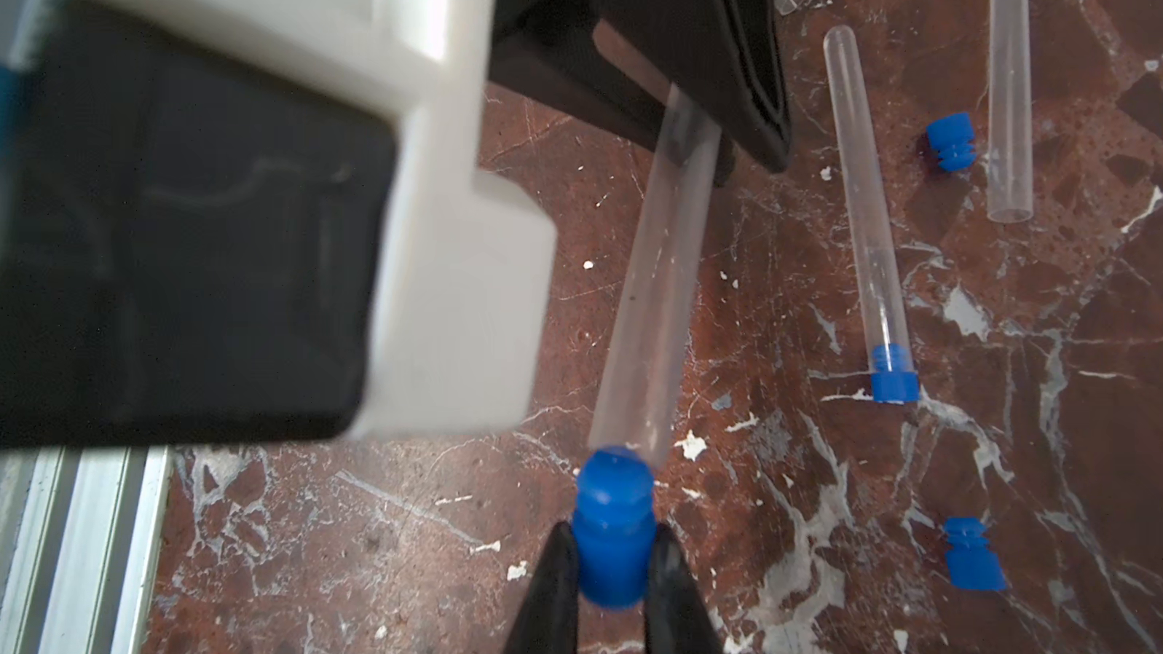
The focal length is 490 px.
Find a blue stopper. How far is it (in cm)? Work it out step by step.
Position in the image: (612, 542)
Edge pixels: (571, 523), (655, 532)
Size in pixels = √((655 - 571)² + (532 - 523)²) = 84 px
True size ≈ 1.5 cm
Depth = focal length × true size / size in pixels = 490 × 1.5 / 84 = 8.8 cm
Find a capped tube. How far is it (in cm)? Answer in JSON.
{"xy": [863, 185], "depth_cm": 21.1}
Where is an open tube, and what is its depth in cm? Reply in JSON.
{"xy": [1011, 65], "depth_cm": 22.4}
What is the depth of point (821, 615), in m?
0.18
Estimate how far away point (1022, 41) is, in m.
0.23
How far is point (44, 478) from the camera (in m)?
0.21
